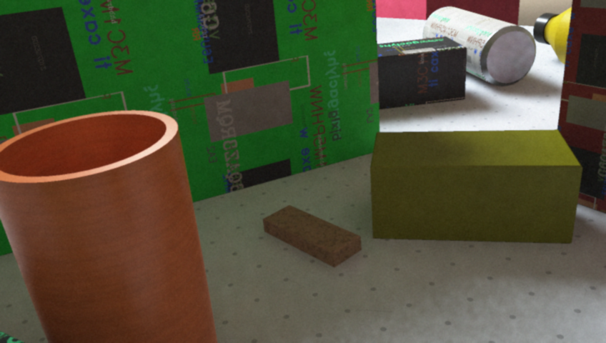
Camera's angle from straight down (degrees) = 65
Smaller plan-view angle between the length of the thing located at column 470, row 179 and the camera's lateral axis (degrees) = 11
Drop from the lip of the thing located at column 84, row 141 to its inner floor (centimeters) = 8.8
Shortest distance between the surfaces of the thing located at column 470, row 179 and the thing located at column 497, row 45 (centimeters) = 20.0
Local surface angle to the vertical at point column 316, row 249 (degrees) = 1
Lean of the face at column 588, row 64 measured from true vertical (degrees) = 0
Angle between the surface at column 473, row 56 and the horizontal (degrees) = 89
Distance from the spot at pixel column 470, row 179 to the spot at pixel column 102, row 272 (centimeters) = 16.9
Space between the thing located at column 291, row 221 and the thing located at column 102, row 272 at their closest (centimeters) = 6.7
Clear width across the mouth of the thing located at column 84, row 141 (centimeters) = 4.9
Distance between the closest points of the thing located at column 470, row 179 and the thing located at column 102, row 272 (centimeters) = 9.7
